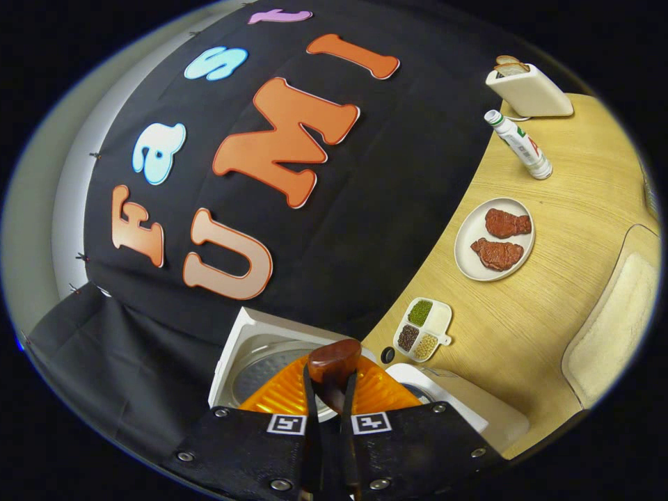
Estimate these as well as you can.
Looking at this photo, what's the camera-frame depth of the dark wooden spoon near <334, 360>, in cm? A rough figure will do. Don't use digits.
ten centimetres
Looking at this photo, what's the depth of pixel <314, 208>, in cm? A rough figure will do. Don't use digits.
sixty-one centimetres
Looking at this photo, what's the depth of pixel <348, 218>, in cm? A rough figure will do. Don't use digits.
sixty-three centimetres
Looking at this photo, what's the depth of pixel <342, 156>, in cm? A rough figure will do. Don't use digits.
fifty-five centimetres
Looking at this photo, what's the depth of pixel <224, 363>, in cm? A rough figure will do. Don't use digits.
twenty-two centimetres
